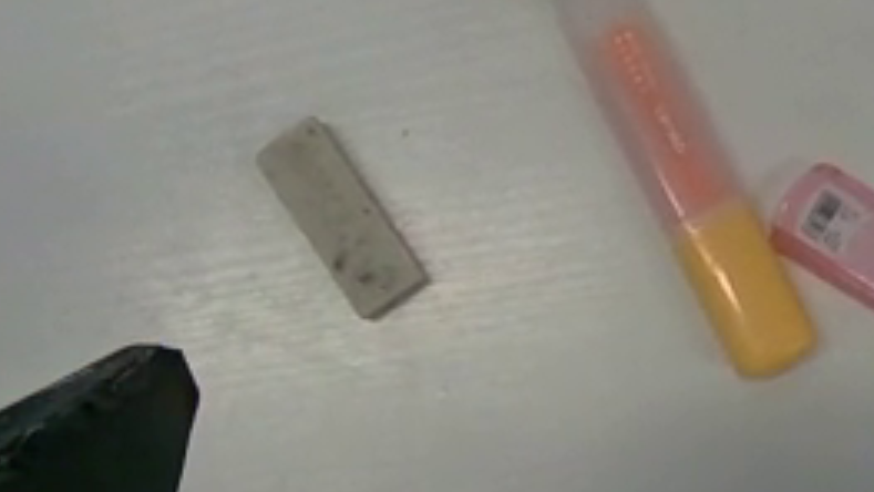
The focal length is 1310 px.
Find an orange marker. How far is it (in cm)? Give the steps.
Location: (646, 98)
Edge pixels: (647, 192), (724, 152)
Apparent span = sqrt((724 - 647)**2 + (192 - 152)**2) = 87 px
Actual span ~ 2.3 cm
Distance = focal length * actual span / apparent span = 1310 * 2.3 / 87 = 34.6 cm
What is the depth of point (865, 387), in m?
0.354
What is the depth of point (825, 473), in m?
0.352
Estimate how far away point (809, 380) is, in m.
0.355
